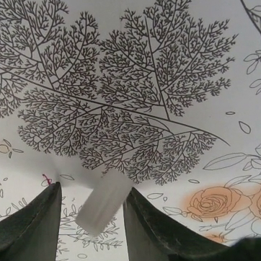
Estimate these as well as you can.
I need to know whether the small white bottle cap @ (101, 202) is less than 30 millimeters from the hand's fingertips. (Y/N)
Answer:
Y
